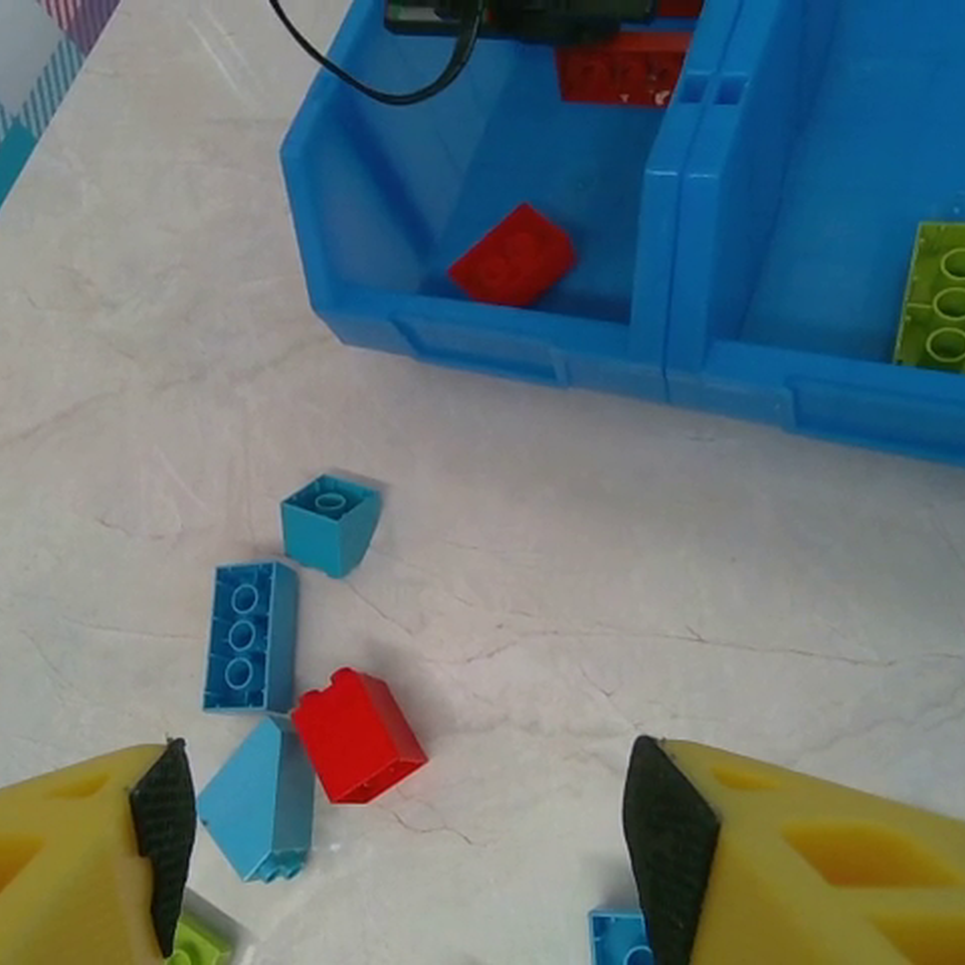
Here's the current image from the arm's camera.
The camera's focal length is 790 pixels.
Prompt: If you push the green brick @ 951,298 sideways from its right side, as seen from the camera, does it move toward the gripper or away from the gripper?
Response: Toward the gripper.

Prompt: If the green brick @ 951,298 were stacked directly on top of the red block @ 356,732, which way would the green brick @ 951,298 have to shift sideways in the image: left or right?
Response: Left.

